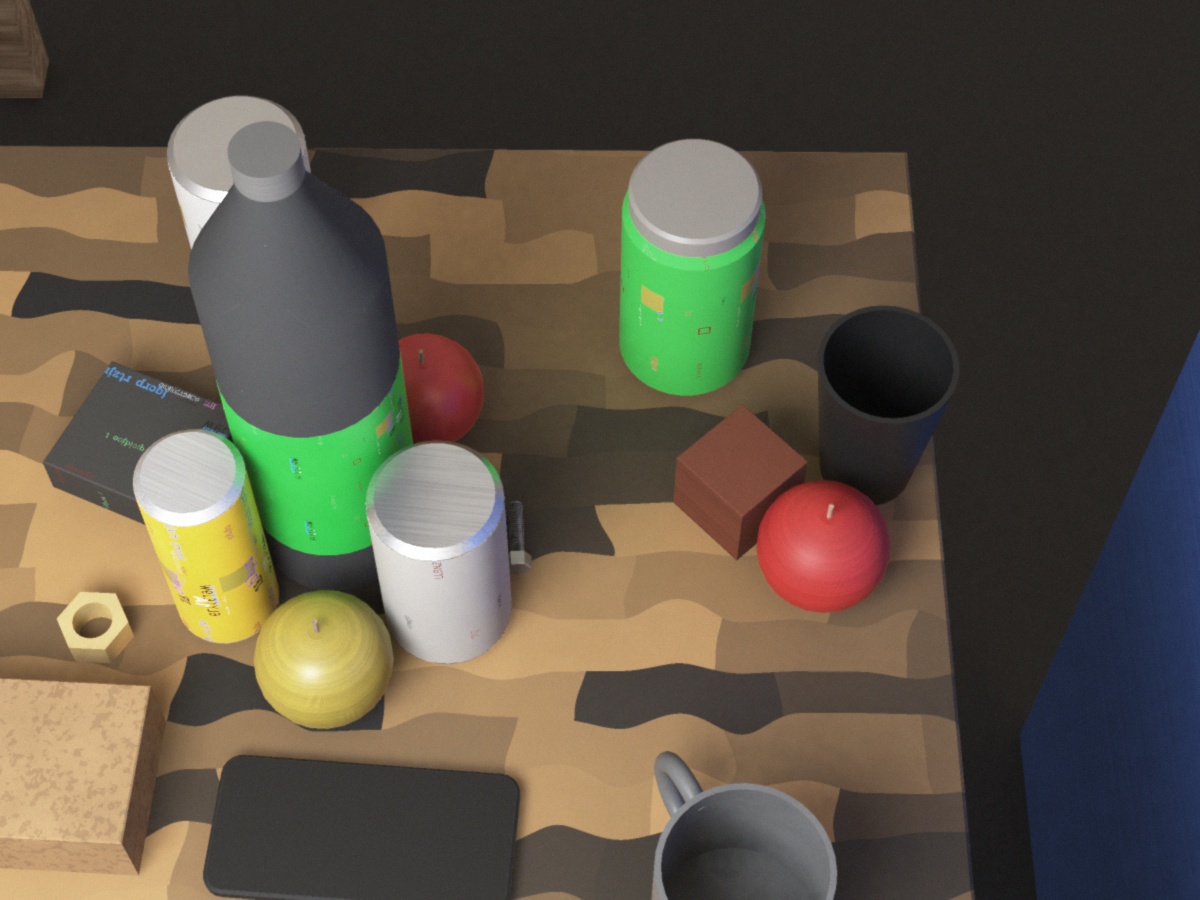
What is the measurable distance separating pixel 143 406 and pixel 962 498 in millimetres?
1220

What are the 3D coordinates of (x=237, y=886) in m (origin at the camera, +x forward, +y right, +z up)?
(1.008, -0.176, -0.211)

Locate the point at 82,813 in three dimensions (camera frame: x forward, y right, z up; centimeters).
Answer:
(98.8, -24.6, -17.3)

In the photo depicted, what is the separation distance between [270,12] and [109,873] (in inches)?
66.08

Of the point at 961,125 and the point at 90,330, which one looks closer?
the point at 90,330

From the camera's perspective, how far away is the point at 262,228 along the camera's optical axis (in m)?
0.87

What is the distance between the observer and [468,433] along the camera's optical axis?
1151 millimetres

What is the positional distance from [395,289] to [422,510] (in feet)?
0.82

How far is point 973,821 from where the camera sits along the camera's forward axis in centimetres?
198.8

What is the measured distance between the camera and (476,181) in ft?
4.08

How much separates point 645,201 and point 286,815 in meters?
0.35

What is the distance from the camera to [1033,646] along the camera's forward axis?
2084 millimetres

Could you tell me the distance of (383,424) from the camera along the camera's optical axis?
3.256 ft

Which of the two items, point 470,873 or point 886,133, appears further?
point 886,133

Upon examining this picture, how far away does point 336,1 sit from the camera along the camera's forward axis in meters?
2.53

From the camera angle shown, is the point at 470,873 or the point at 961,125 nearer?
the point at 470,873

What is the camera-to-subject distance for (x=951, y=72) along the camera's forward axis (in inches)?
97.39
